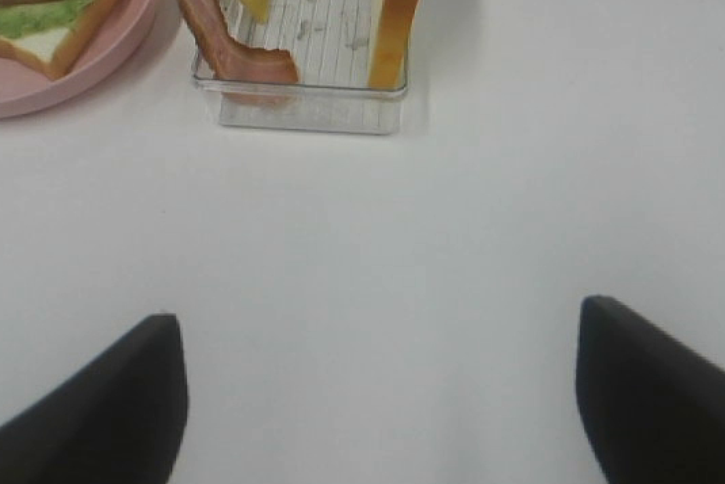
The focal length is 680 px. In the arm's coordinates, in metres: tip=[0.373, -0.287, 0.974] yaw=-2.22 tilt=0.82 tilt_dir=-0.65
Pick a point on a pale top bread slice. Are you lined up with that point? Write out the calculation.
Pale top bread slice: at (50, 52)
Spot straight below the gripper: (358, 454)
Gap right in the image ≈ -0.202 m
Gap up in the image ≈ 0.247 m
Image right, in the arm's axes = (cos(yaw), sin(yaw)) = (cos(-2.22), sin(-2.22)) = (-0.605, -0.797)
Image up, in the arm's axes = (-sin(yaw), cos(yaw)) = (0.797, -0.605)
Move = gap right * image right + gap up * image up = -0.202 * (-0.605, -0.797) + 0.247 * (0.797, -0.605) = (0.319, 0.012) m
Goal = tip + move = (0.373, -0.287) + (0.319, 0.012) = (0.692, -0.275) m
Distance to move = sqrt(0.319^2 + 0.012^2) = 0.319 m
Lined up (within 0.02 m)? 0.319 >= 0.02, so no
